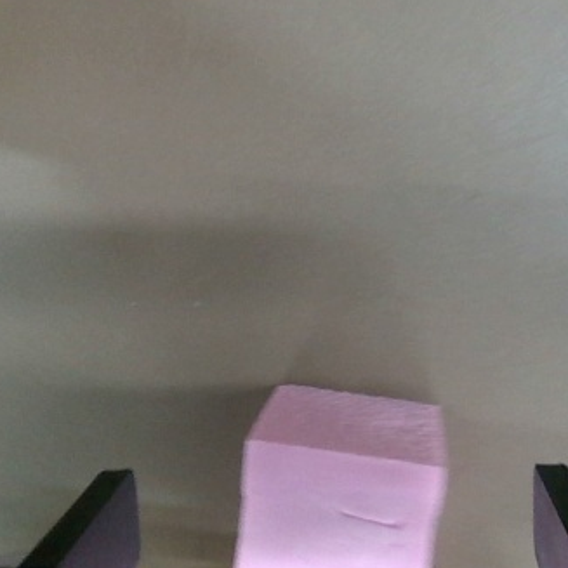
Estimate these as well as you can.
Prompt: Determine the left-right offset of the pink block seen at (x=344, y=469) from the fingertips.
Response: 0.001 m right.

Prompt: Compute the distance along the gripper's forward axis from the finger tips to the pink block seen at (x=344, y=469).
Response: Approximately 0.024 m.

